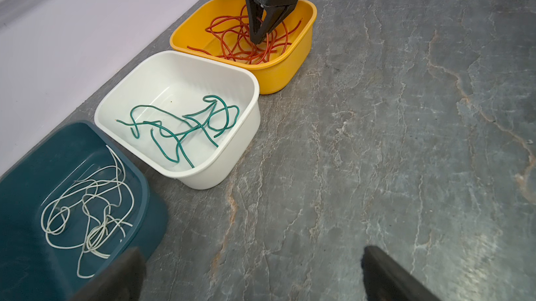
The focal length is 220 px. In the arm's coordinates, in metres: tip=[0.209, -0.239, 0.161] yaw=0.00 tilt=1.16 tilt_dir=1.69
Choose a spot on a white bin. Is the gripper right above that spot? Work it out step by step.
White bin: at (228, 163)
Spot straight below the gripper: (288, 298)
Error right in the image ≈ -0.053 m
Error up in the image ≈ 0.127 m
Image right, in the arm's axes = (cos(yaw), sin(yaw)) = (cos(0.00), sin(0.00)) = (1.000, 0.000)
Image up, in the arm's axes = (-sin(yaw), cos(yaw)) = (0.000, 1.000)
Move = error right × image right + error up × image up = -0.053 × (1.000, 0.000) + 0.127 × (0.000, 1.000) = (-0.053, 0.127) m
Goal = tip + move = (0.209, -0.239) + (-0.053, 0.127) = (0.156, -0.112) m
Length of the move = √((-0.053)² + 0.127²) = 0.138 m
Lined up (within 0.02 m)? 0.138 ≥ 0.02, so no
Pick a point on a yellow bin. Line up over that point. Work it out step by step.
Yellow bin: at (284, 77)
Spot straight below the gripper: (288, 298)
Error right in the image ≈ 0.029 m
Error up in the image ≈ 0.248 m
Image right, in the arm's axes = (cos(yaw), sin(yaw)) = (cos(0.00), sin(0.00)) = (1.000, 0.000)
Image up, in the arm's axes = (-sin(yaw), cos(yaw)) = (0.000, 1.000)
Move = error right × image right + error up × image up = 0.029 × (1.000, 0.000) + 0.248 × (0.000, 1.000) = (0.029, 0.248) m
Goal = tip + move = (0.209, -0.239) + (0.029, 0.248) = (0.238, 0.009) m
Length of the move = √(0.029² + 0.248²) = 0.250 m
Lined up before moving (within 0.02 m)? 0.250 ≥ 0.02, so no
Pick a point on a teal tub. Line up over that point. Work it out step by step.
Teal tub: at (17, 214)
Spot straight below the gripper: (288, 298)
Error right in the image ≈ -0.364 m
Error up in the image ≈ 0.100 m
Image right, in the arm's axes = (cos(yaw), sin(yaw)) = (cos(0.00), sin(0.00)) = (1.000, 0.000)
Image up, in the arm's axes = (-sin(yaw), cos(yaw)) = (0.000, 1.000)
Move = error right × image right + error up × image up = -0.364 × (1.000, 0.000) + 0.100 × (0.000, 1.000) = (-0.364, 0.100) m
Goal = tip + move = (0.209, -0.239) + (-0.364, 0.100) = (-0.155, -0.139) m
Length of the move = √((-0.364)² + 0.100²) = 0.377 m
Lined up before moving (within 0.02 m)? 0.377 ≥ 0.02, so no
